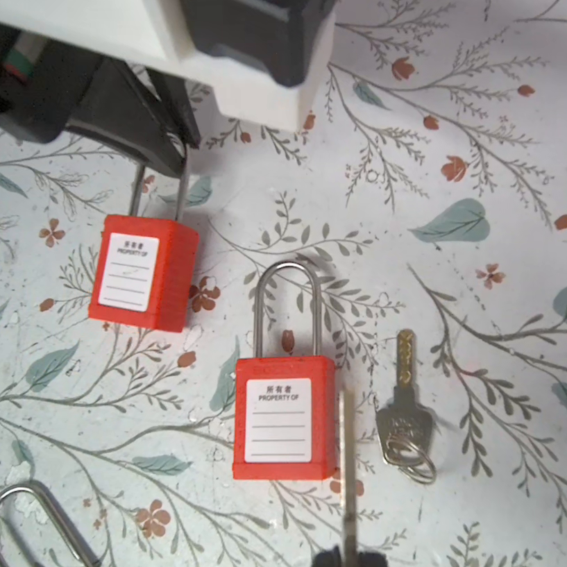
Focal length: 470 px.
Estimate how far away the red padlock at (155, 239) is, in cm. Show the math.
True span ≈ 4.2 cm
Opposite edges: (103, 231), (196, 247)
Span in pixels = √((196 - 103)² + (247 - 231)²) = 94 px
Depth = focal length · true span / span in pixels = 470 · 4.2 / 94 = 21.0 cm
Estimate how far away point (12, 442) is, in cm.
22.5
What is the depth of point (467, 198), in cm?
20.9
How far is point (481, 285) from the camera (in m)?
0.201
